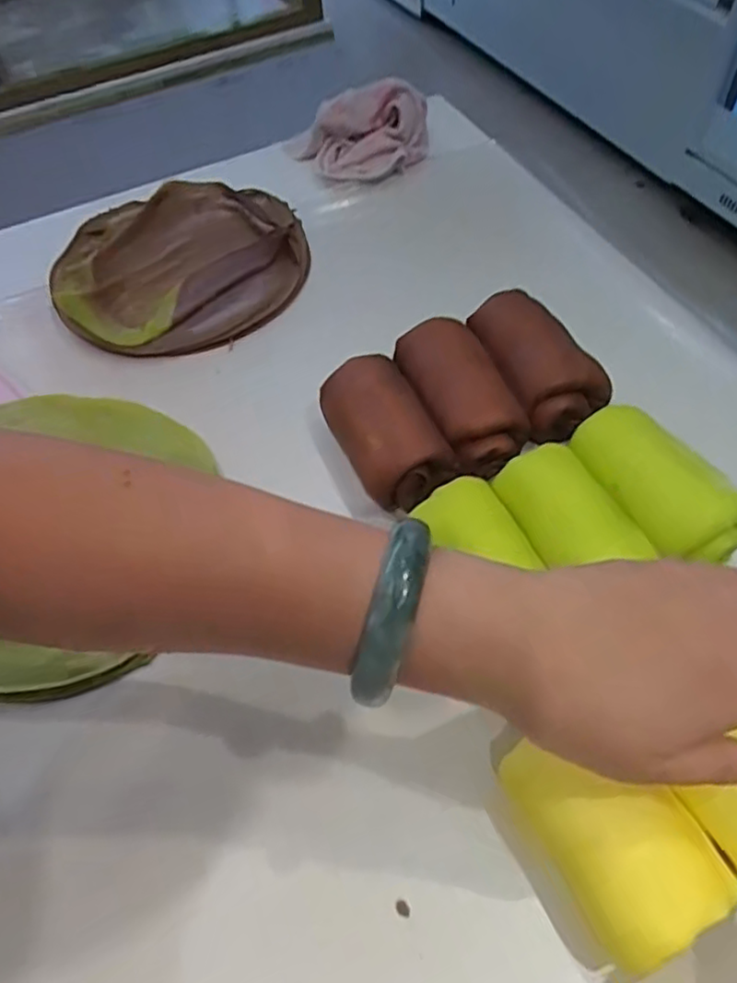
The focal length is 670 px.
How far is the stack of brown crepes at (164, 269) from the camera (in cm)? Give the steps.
Endpoints: (65, 325), (297, 216)
Actual size ≈ 22.1 cm
Size in the image = √((297 - 65)² + (325 - 216)²) = 256 px
Depth = focal length · actual size / size in the image = 670 · 22.1 / 256 = 57.8 cm
